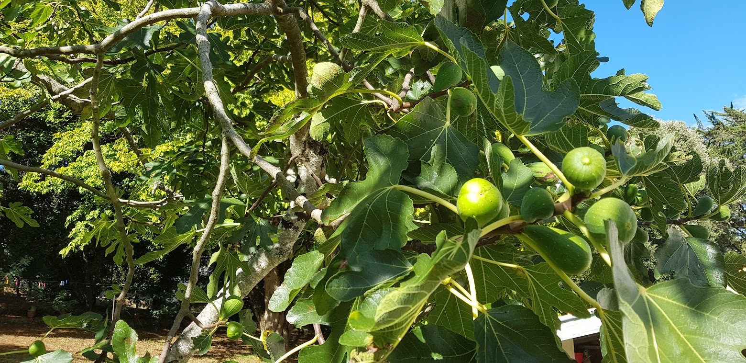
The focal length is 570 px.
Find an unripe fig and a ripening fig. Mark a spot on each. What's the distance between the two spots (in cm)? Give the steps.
Unripe fig: pixel (561, 248), depth ~ 46.1 cm
Ripening fig: pixel (612, 214), depth ~ 44.3 cm
Gap in the image plane ~ 4.4 cm
Depth gap = 46.1 - 44.3 = 1.8 cm
Total distance = sqrt(gap in the image plane**2 + depth gap**2) = sqrt(4.4**2 + 1.8**2) = 4.8 cm
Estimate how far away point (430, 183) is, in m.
0.569
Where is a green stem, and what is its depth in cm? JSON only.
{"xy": [427, 196], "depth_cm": 53.5}
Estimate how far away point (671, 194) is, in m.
0.782
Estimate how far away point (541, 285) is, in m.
0.628
